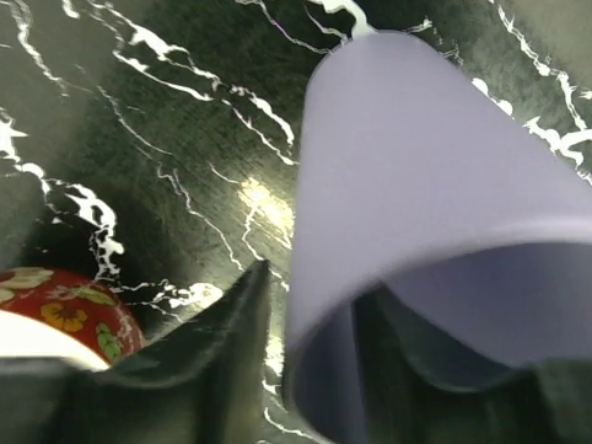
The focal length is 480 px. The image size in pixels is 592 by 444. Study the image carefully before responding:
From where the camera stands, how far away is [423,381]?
0.204 ft

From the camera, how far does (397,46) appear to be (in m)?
0.183

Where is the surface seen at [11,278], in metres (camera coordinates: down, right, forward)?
(0.025, -0.128, 0.220)

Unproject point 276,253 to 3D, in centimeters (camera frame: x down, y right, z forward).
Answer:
(1.6, -1.0, 24.9)

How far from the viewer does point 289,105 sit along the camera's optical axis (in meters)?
0.210

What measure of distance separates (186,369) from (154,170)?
0.172 m

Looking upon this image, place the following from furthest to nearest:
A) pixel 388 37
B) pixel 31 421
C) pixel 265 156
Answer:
pixel 265 156
pixel 388 37
pixel 31 421

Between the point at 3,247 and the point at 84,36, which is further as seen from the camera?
the point at 3,247

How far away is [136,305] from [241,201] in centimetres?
9.3

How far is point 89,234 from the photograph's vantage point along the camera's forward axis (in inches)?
9.94

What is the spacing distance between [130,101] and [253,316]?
0.142 m

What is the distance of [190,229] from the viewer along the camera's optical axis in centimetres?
24.6

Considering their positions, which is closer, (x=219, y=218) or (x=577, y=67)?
(x=577, y=67)

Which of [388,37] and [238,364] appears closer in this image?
[238,364]

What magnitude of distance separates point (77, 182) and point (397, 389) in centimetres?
20.9

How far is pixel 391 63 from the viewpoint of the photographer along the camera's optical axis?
0.172m

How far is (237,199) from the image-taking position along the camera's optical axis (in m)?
0.235

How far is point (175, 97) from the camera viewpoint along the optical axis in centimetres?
21.3

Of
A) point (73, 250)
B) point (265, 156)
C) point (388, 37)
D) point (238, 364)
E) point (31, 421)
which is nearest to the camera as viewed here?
point (31, 421)

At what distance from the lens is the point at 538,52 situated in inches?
7.46

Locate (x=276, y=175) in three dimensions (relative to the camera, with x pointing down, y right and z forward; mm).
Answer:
(-22, -9, 227)

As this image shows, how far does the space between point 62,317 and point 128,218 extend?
0.193 ft

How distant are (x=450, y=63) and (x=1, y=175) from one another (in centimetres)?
21.6
